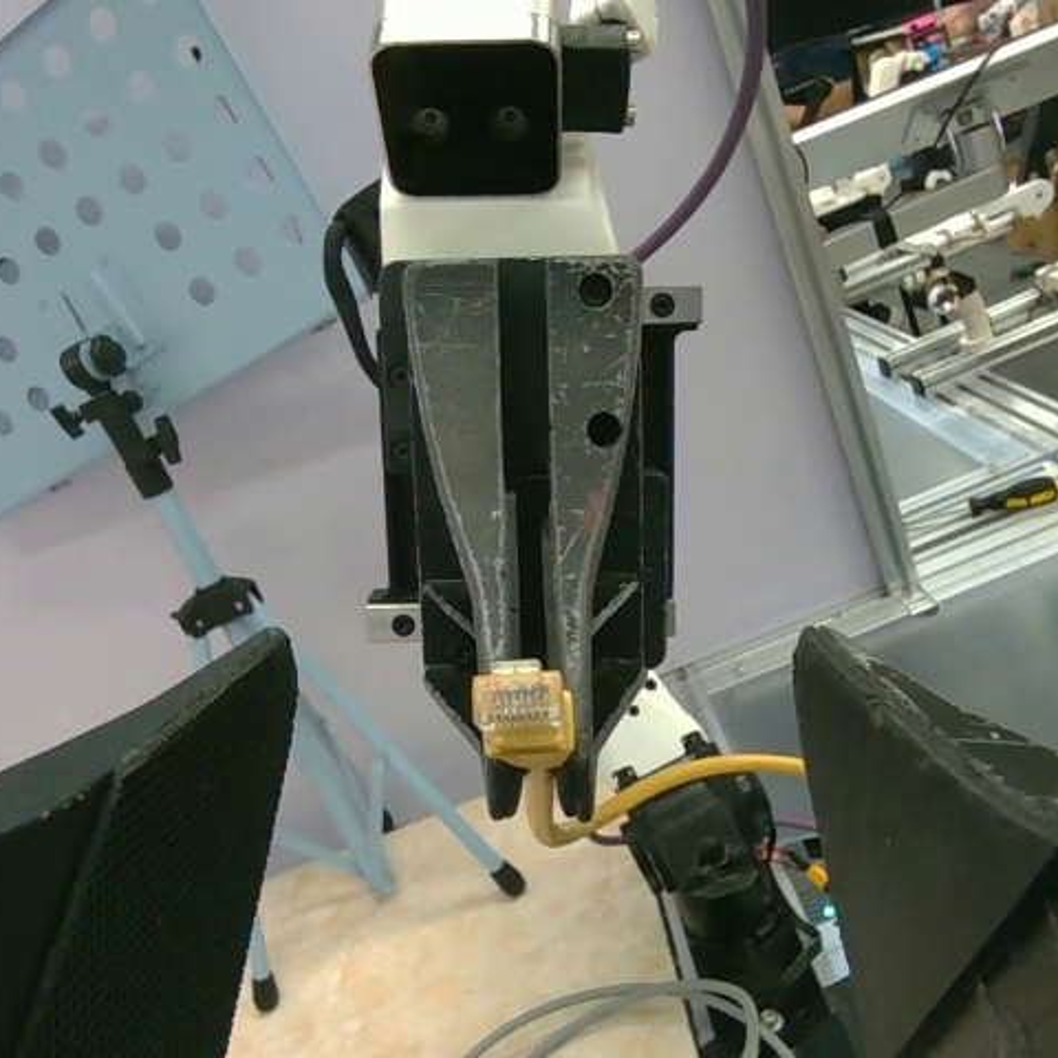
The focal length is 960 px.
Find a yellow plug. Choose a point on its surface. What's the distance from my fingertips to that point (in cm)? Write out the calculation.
Where the fingertips would meet: at (546, 653), depth ≈ 14.9 cm
Yellow plug: at (521, 699), depth ≈ 15.7 cm
Forward = object depth - fingertip depth = 15.7 - 14.9 = 0.8 cm
Right of the fingertips ≈ -0.4 cm
Down from the fingertips ≈ 0.9 cm
Distance = √(forward² + right² + down²) = √(0.8² + (-0.4)² + 0.9²) = 1.3 cm
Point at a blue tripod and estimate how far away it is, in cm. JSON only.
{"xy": [223, 607], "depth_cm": 70.7}
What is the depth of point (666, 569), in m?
0.238
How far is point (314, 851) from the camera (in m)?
0.896
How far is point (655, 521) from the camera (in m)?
0.234
